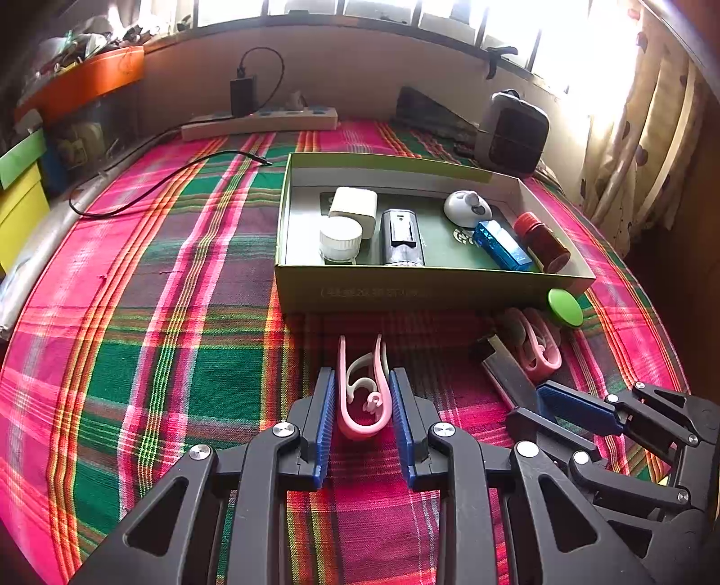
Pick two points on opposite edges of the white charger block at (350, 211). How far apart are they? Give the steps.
Physical size ≈ 3.1 cm
Endpoints: (330, 209), (375, 215)
Apparent size = sqrt((375 - 330)^2 + (215 - 209)^2) = 45 px
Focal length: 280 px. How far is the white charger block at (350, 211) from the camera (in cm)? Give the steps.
Depth = focal length * physical size / apparent size = 280 * 3.1 / 45 = 19.3 cm
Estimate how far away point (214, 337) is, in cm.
13.2
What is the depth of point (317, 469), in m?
0.07
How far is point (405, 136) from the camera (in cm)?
39.7
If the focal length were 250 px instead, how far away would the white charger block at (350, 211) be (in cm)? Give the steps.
Depth = focal length * physical size / apparent size = 250 * 3.1 / 45 = 17.2 cm
